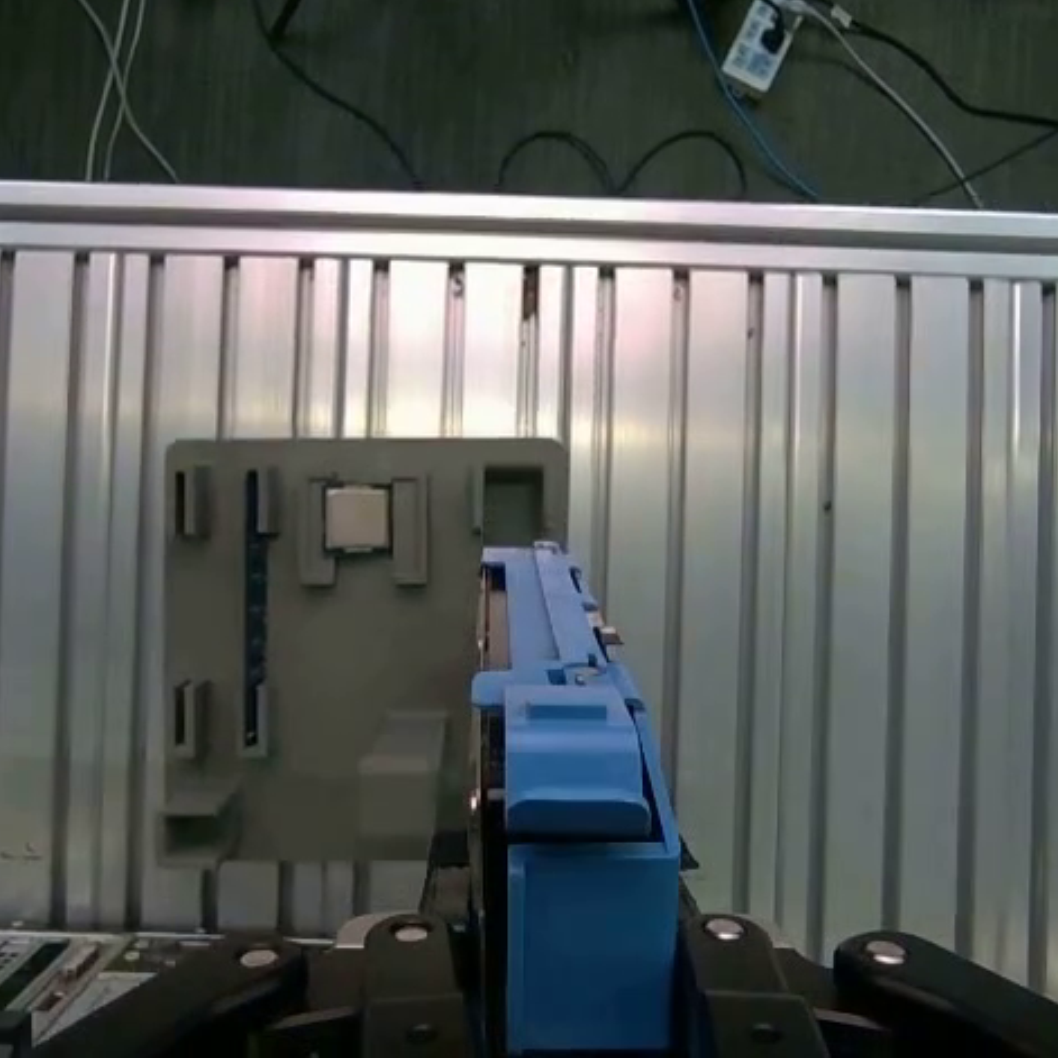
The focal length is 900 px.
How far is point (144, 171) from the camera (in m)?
1.318
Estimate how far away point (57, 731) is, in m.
0.468
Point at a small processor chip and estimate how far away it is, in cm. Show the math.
Pixel: (358, 515)
Edge pixels: (357, 486), (357, 553)
Span in pixels = 553 - 486 = 67 px
Real span ≈ 3.4 cm
Depth = focal length * real span / span in pixels = 900 * 3.4 / 67 = 45.7 cm
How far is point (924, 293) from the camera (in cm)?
47.6
